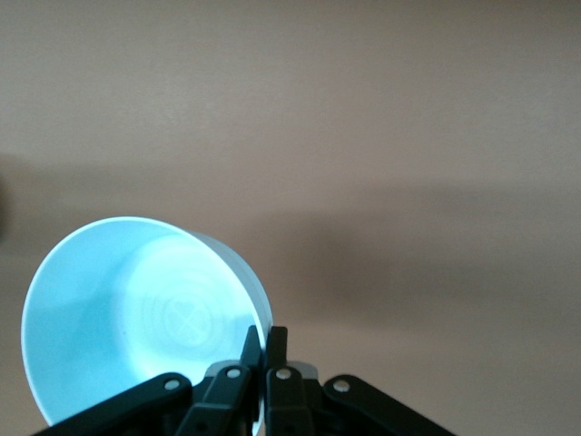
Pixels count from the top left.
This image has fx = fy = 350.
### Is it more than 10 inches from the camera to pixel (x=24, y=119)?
Yes

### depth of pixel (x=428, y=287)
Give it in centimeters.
37.1 centimeters

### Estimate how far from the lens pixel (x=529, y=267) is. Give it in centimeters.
35.8 centimeters

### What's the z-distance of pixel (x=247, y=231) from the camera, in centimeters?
37.8 centimeters

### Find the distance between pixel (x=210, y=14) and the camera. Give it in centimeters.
33.7 centimeters

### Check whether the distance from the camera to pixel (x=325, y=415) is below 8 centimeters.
No

